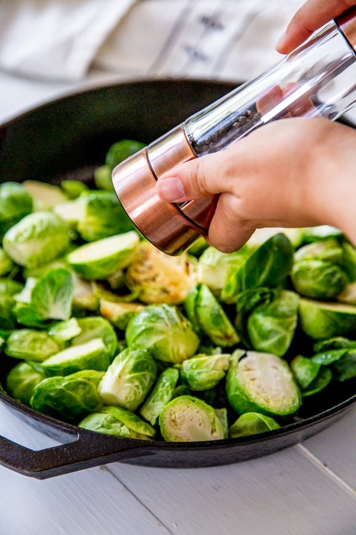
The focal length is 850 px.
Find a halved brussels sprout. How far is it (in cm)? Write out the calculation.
Location: (261, 384)
Endpoints: (229, 367), (299, 405)
Apparent size = sqrt((299 - 229)^2 + (405 - 367)^2) = 80 px
Real size ≈ 4.0 cm
Distance = focal length * real size / apparent size = 850 * 4.0 / 80 = 42.5 cm
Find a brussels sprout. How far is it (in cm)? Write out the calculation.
Location: (118, 424)
Endpoints: (84, 418), (155, 430)
Apparent size = sqrt((155 - 84)^2 + (430 - 418)^2) = 72 px
Real size ≈ 3.5 cm
Distance = focal length * real size / apparent size = 850 * 3.5 / 72 = 41.3 cm
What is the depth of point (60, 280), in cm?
46.1
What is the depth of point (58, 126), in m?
0.551
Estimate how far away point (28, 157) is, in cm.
55.1
